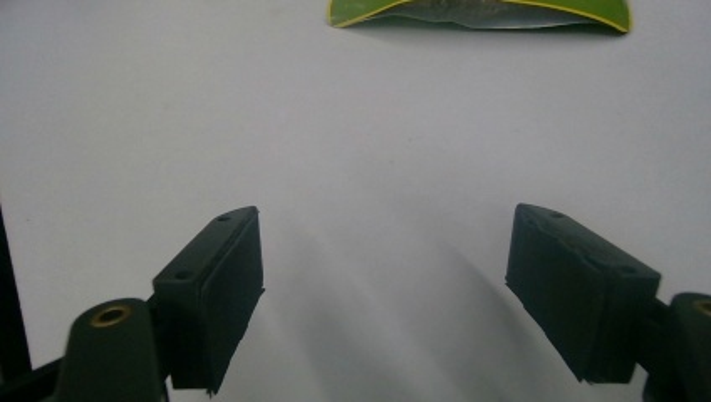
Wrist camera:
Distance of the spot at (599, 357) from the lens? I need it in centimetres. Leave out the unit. 6.6
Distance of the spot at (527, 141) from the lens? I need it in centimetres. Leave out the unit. 14.0
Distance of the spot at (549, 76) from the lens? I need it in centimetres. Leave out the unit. 15.7
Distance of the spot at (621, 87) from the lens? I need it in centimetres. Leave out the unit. 14.8
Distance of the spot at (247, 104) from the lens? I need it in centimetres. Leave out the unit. 17.4
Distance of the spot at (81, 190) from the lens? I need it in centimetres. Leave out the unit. 15.9
